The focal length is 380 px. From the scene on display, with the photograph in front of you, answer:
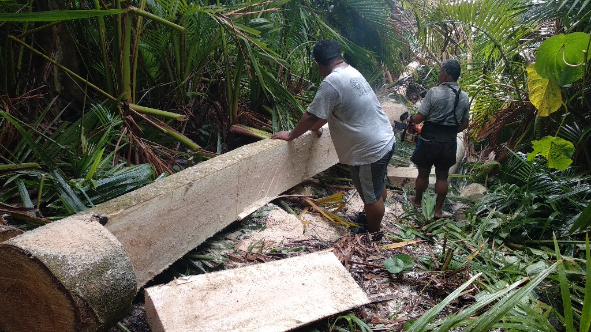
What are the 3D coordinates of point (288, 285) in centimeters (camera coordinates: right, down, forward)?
(-4, 72, 230)

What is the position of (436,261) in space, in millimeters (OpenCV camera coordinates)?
(1056, 722, 2871)

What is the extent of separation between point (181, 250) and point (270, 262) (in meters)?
0.58

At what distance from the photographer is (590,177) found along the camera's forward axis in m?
3.68

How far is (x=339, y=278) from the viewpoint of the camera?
2.46 metres

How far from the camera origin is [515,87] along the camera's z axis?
15.2 ft

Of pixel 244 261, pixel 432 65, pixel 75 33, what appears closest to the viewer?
pixel 244 261

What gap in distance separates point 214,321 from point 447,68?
3174 mm

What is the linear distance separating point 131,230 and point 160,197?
0.24 meters

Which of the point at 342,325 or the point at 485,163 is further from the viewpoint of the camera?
the point at 485,163

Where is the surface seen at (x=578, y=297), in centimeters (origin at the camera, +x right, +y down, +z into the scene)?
(185, 86, 250)

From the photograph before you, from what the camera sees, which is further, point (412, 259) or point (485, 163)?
point (485, 163)

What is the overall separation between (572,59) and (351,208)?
2.51 metres

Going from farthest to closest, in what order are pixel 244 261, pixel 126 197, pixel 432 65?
1. pixel 432 65
2. pixel 244 261
3. pixel 126 197

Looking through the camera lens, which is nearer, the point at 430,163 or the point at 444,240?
the point at 444,240

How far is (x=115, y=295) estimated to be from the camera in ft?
5.26

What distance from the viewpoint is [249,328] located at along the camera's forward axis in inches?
77.0

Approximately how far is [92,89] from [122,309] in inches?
83.3

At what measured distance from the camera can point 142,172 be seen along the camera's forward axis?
248 cm

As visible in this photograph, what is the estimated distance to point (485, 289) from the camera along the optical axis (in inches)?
101

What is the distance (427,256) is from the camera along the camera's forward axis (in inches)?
119

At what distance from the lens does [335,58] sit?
3049 mm

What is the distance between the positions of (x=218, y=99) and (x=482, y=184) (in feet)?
11.6
